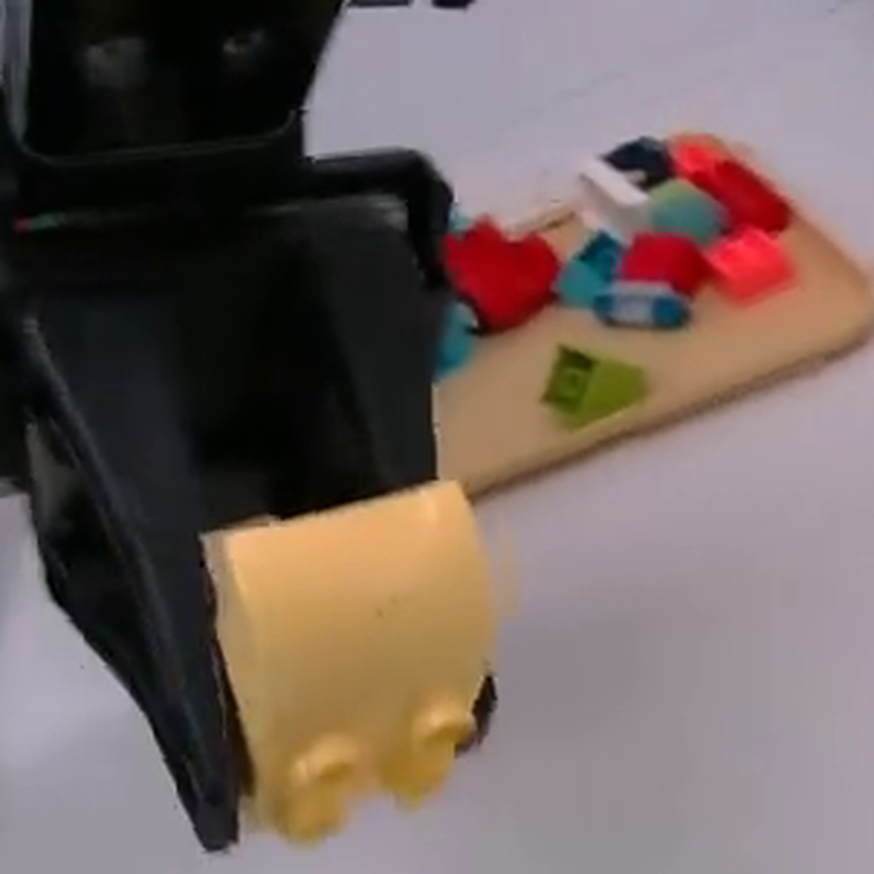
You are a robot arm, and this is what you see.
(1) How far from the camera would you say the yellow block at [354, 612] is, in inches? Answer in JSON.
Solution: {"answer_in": 5.4}
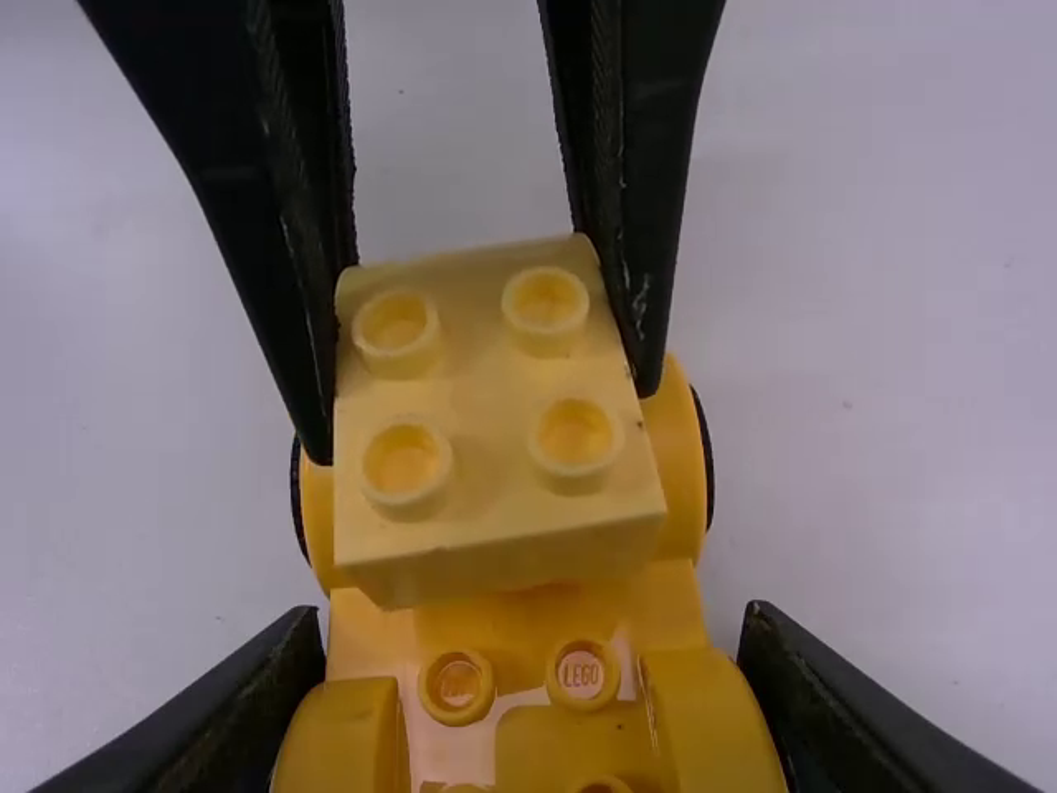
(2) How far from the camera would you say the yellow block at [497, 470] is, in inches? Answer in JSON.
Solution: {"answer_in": 2.8}
